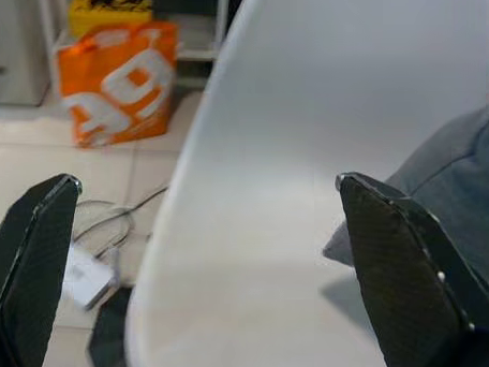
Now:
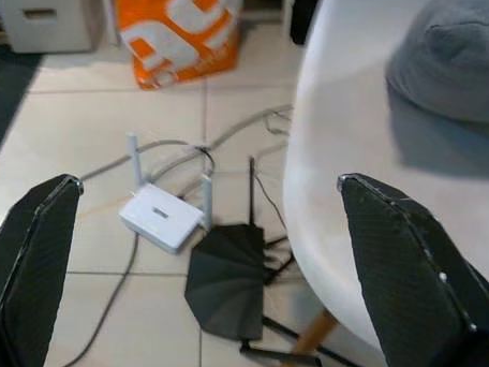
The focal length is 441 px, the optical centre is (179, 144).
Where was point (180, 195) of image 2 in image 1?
[98, 255]
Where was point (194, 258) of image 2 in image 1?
[101, 314]
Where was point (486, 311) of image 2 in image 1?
on the gripper
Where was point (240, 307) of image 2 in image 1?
hidden
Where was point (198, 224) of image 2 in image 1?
[110, 283]
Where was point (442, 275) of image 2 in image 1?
on the gripper
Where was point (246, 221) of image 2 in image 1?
hidden
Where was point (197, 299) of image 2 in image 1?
[99, 353]
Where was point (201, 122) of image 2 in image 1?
[127, 184]
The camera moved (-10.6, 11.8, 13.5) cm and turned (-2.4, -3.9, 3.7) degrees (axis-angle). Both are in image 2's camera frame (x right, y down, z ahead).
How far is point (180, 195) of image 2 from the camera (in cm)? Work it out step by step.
Match in image 1: (98, 255)
Lens distortion: small
Corrected for the turn = (98, 255) rotated by (2.4, 3.9, -3.7) degrees = (136, 239)
Disparity in x = 136 − 180 = -44 px
Pixels from centre = 136 − 179 = -43 px
Depth = (focal length × move right − pixels from centre × move ahead) ÷ disparity = (441 × (-10.6) − (-43) × 13.5) ÷ (-44) = (-4674.6 − (-580.5)) ÷ (-44) = -4094.1 ÷ (-44) = 93.0 cm
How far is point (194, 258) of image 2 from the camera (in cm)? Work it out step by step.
Match in image 1: (101, 314)
Lens distortion: small
Corrected for the turn = (101, 314) rotated by (2.4, 3.9, -3.7) degrees = (143, 295)
Disparity in x = 143 − 194 = -51 px
Pixels from centre = 143 − 179 = -36 px
Depth = (focal length × move right − pixels from centre × move ahead) ÷ disparity = (441 × (-10.6) − (-36) × 13.5) ÷ (-51) = (-4674.6 − (-486)) ÷ (-51) = -4188.6 ÷ (-51) = 82.1 cm
